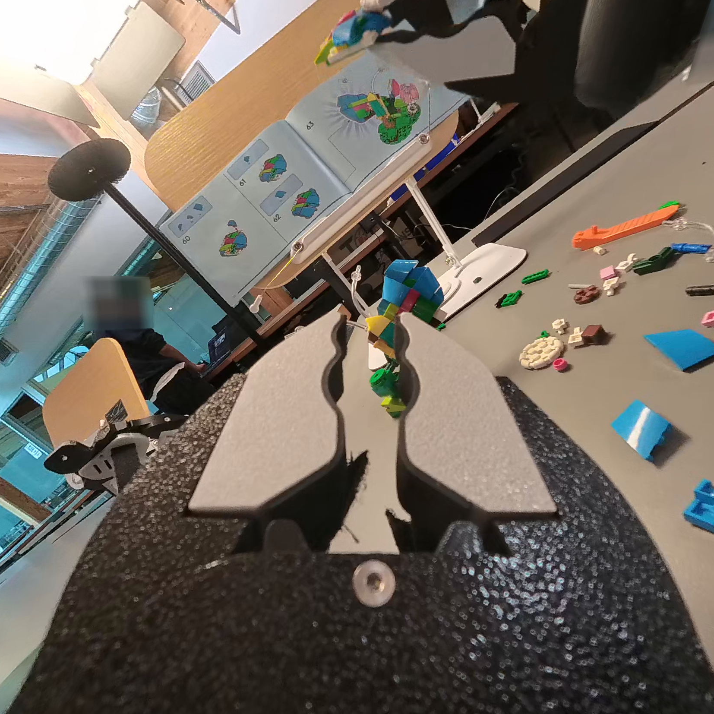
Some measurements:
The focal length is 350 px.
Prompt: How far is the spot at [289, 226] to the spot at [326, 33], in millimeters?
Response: 245 mm.

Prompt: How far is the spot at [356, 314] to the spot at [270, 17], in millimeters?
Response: 3859 mm.

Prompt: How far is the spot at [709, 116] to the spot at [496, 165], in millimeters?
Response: 1373 mm.

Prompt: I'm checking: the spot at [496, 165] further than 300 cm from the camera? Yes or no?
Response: No.

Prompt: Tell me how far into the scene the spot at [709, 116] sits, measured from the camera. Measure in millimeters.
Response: 322 mm.

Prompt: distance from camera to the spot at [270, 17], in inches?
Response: 119.9 in.

